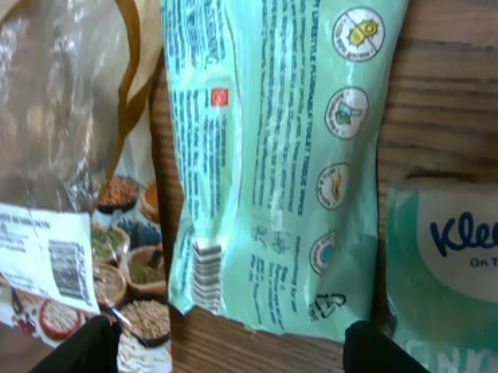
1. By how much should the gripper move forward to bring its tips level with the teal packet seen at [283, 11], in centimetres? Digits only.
5.0
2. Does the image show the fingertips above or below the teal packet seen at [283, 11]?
below
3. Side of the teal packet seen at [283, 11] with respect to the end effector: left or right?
right
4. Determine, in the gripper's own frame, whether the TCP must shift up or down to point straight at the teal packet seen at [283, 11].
up
